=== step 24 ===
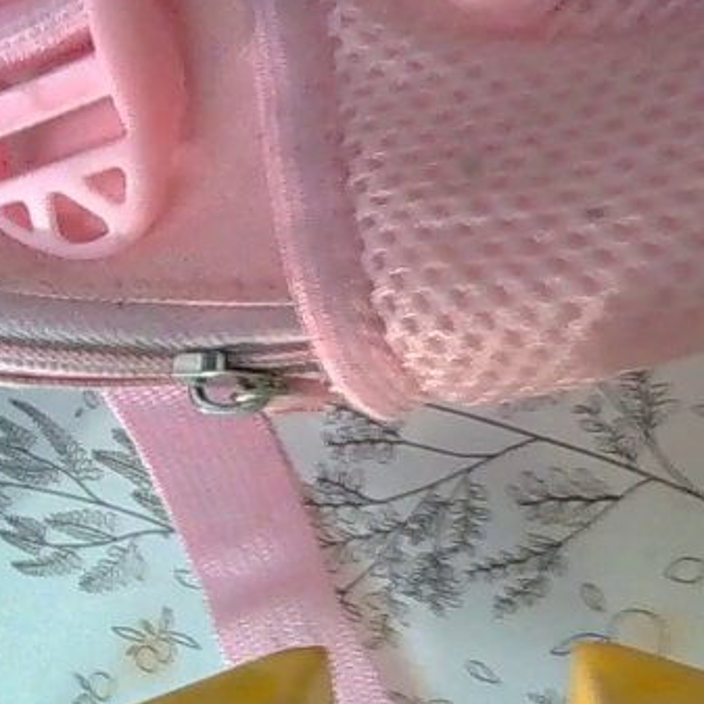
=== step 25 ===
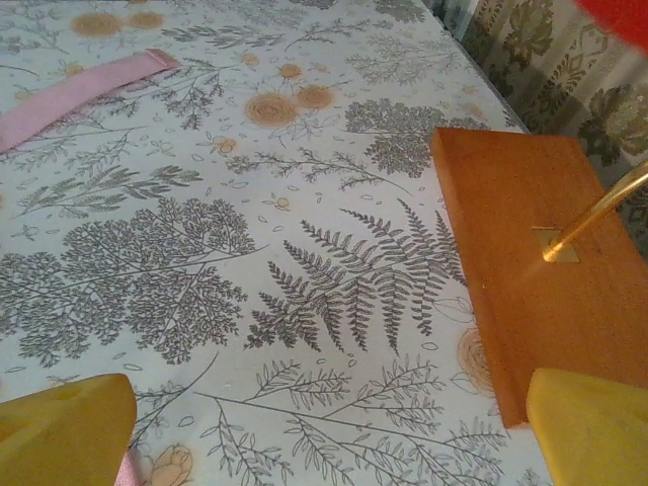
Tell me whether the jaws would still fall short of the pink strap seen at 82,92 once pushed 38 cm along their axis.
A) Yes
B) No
B)
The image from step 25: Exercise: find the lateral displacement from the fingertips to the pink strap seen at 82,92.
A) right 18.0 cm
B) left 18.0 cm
B)
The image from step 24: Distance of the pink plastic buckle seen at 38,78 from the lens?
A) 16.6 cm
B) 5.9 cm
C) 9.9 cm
C)
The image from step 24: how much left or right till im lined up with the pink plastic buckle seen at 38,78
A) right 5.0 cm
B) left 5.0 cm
B)
